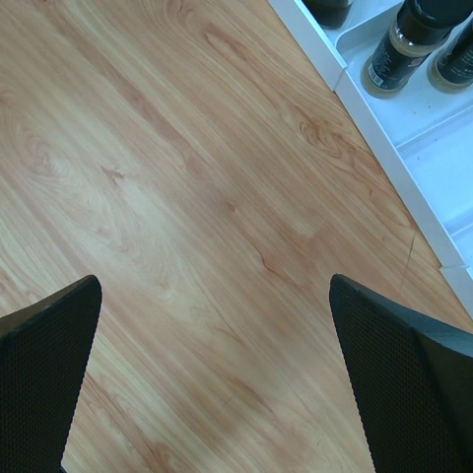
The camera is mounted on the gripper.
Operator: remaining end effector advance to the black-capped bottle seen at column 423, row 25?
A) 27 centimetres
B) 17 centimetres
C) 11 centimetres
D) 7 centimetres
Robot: B
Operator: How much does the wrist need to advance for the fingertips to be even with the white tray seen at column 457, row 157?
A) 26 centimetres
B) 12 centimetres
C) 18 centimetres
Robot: C
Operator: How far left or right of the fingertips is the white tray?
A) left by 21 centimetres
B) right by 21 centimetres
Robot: B
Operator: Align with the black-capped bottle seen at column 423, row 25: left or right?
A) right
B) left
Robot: A
